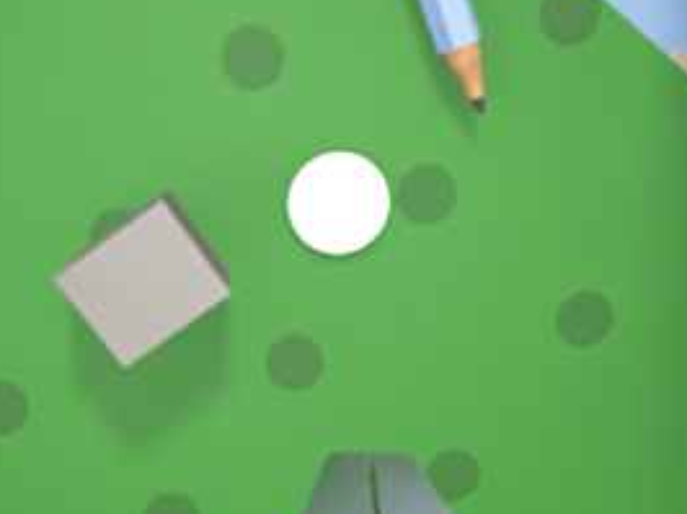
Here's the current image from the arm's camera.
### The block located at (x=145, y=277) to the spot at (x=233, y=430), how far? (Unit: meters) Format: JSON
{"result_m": 0.047}

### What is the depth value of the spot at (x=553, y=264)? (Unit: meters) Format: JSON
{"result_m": 0.192}

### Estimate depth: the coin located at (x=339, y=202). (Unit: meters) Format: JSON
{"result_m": 0.181}

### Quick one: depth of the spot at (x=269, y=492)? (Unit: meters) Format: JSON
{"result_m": 0.193}

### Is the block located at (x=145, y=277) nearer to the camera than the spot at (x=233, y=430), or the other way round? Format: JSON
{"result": "block located at (x=145, y=277)"}

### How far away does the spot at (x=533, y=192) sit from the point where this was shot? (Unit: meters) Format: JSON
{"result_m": 0.188}

